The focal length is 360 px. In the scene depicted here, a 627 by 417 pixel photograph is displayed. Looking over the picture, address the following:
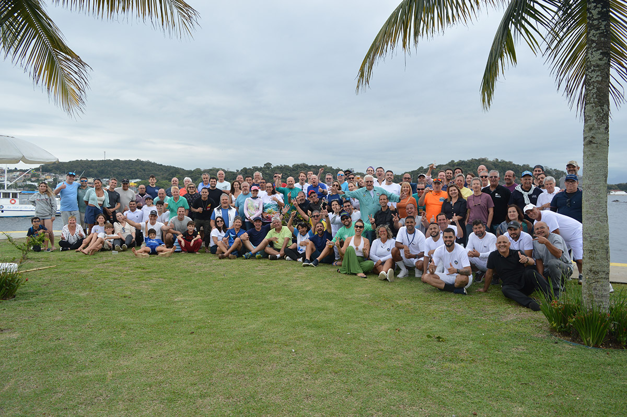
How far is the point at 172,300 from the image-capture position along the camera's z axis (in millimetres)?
5391

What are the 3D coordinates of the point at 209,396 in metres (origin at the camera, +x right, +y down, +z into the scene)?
(-0.82, 1.47, 2.83)

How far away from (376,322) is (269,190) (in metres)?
5.88

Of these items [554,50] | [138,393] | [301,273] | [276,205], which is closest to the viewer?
[138,393]

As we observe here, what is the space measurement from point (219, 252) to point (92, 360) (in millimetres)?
5846

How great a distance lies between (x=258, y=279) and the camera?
22.3ft

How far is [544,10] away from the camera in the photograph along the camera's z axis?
432 centimetres

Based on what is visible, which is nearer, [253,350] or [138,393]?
[138,393]

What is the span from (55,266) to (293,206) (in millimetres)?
5452

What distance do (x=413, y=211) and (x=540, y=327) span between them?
3.70 meters

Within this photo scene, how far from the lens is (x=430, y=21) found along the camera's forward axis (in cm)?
445

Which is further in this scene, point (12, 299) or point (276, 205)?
point (276, 205)

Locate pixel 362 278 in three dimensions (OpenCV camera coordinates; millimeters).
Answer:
(964, 1362, 7059)

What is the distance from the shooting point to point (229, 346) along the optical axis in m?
3.73

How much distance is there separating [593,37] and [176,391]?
5.19 m

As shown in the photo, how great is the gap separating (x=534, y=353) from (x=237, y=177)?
28.3ft

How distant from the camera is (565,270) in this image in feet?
17.5

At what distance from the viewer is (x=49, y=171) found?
1772 cm

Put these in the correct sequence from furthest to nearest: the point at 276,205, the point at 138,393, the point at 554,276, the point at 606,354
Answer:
1. the point at 276,205
2. the point at 554,276
3. the point at 606,354
4. the point at 138,393

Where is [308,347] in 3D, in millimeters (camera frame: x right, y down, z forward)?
(-57, 1432, 3732)

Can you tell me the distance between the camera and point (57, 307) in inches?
192

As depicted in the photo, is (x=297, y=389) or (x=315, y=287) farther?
(x=315, y=287)

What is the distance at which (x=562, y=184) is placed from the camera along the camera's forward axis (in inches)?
296
